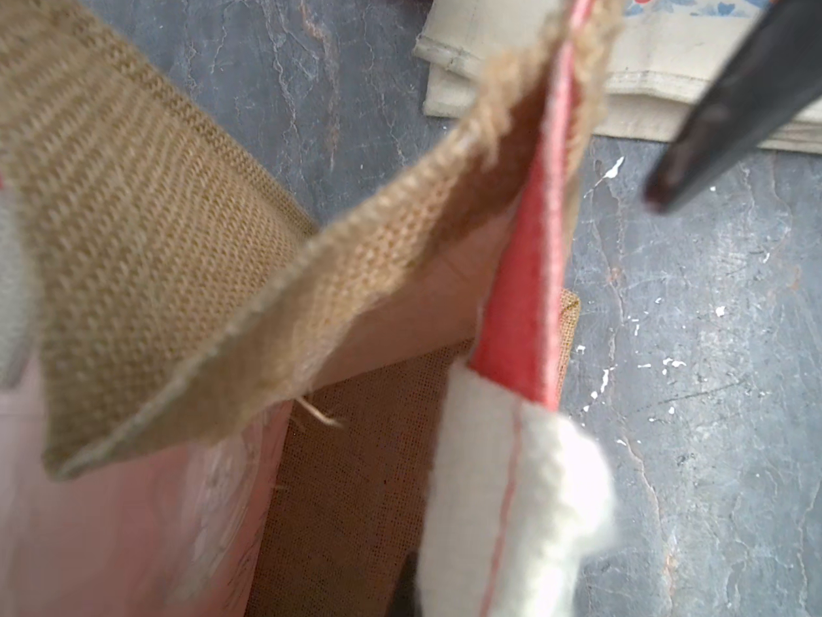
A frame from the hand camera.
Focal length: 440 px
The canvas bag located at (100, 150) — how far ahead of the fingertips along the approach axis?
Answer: 0.021 meters
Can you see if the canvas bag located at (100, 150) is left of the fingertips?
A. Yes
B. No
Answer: A
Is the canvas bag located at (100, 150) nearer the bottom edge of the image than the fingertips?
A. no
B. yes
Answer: A
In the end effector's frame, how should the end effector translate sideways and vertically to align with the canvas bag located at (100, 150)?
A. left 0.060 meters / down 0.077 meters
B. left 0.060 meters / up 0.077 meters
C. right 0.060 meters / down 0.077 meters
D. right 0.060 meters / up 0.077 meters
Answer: B
